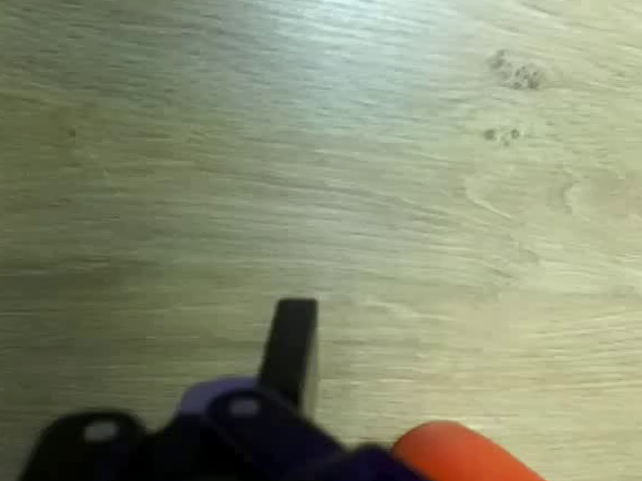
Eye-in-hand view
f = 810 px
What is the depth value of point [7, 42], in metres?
Approximately 0.308 m.

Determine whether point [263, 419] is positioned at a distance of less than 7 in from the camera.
Yes.

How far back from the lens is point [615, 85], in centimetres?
36.4 cm, roughly.

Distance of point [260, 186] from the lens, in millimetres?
338 mm from the camera.

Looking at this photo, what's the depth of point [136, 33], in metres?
0.317 m or so.

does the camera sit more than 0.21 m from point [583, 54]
Yes.

